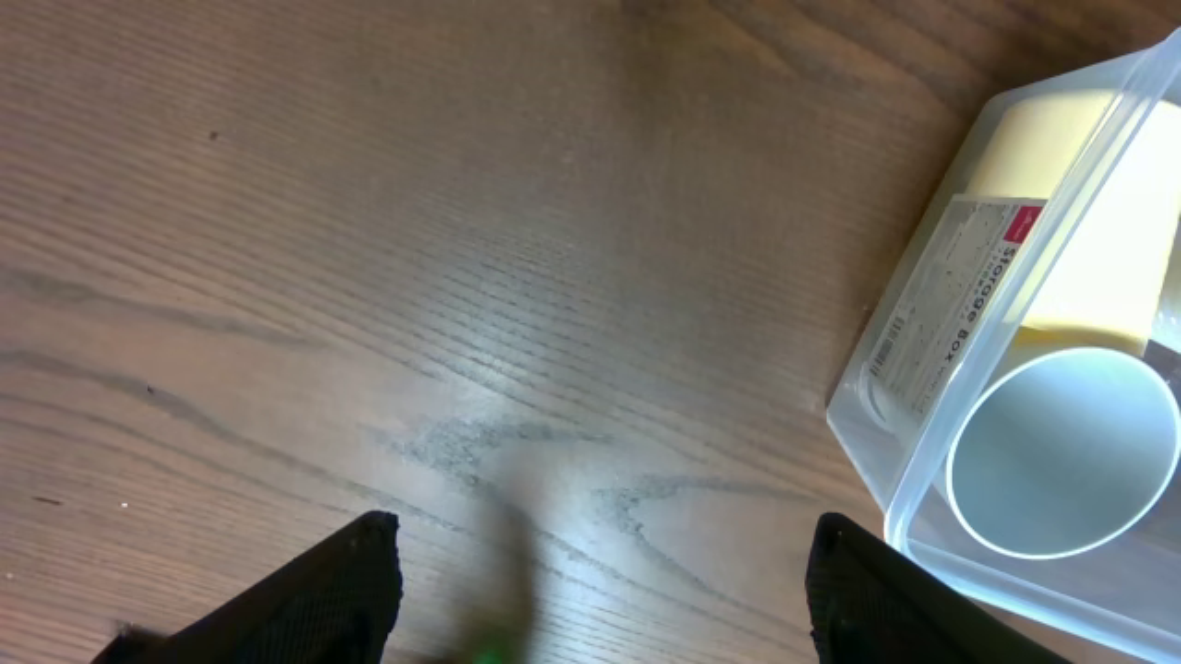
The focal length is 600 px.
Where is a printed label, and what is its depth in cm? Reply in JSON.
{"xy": [986, 224], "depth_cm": 20.9}
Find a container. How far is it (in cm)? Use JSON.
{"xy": [1100, 592], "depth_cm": 23.1}
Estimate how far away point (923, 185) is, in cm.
25.9
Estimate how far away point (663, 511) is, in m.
0.30
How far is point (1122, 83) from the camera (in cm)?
16.9
